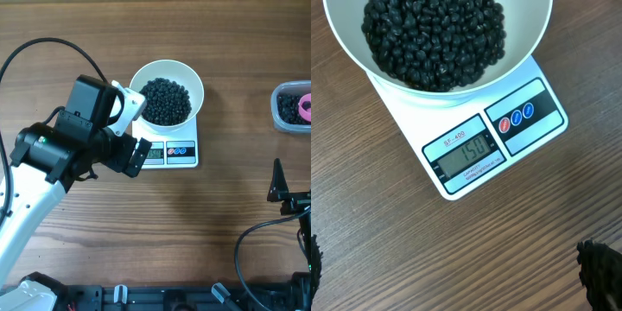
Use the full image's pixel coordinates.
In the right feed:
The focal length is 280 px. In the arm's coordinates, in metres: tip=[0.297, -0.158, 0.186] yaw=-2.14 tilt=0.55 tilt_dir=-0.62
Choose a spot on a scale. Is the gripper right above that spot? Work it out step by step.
Scale: at (526, 130)
Going straight down, the gripper lands at: (450, 206)
Gap right in the picture ≈ 0.077 m
Gap up in the picture ≈ 0.079 m
Picture right, in the arm's axes = (cos(yaw), sin(yaw)) = (cos(-2.14), sin(-2.14)) = (-0.539, -0.842)
Picture up, in the arm's axes = (-sin(yaw), cos(yaw)) = (0.842, -0.539)
Move = gap right * picture right + gap up * picture up = 0.077 * (-0.539, -0.842) + 0.079 * (0.842, -0.539) = (0.025, -0.107) m
Goal = tip + move = (0.297, -0.158) + (0.025, -0.107) = (0.322, -0.265) m
Length of the move = sqrt(0.025^2 + (-0.107)^2) = 0.110 m
Lined up (within 0.02 m)? 0.110 >= 0.02, so no
